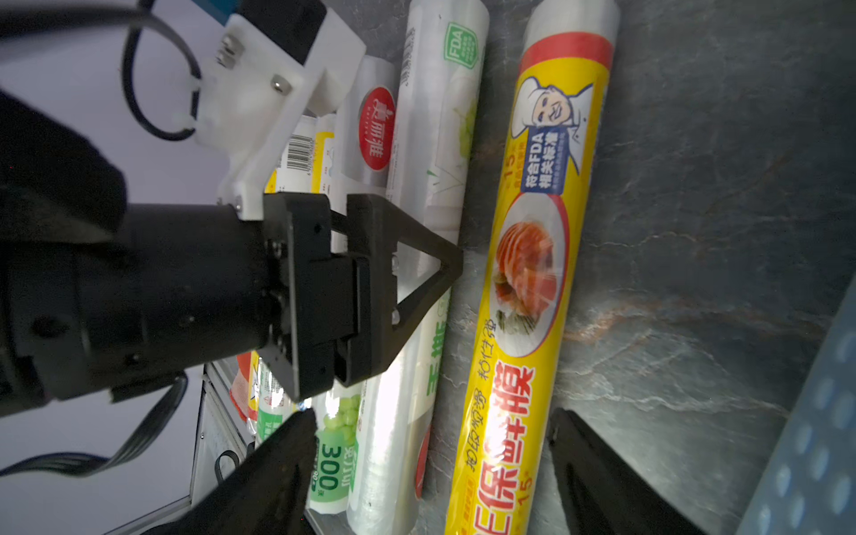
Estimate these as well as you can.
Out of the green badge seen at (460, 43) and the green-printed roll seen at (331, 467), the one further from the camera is the green-printed roll.
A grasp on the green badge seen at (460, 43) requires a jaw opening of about 19 millimetres.
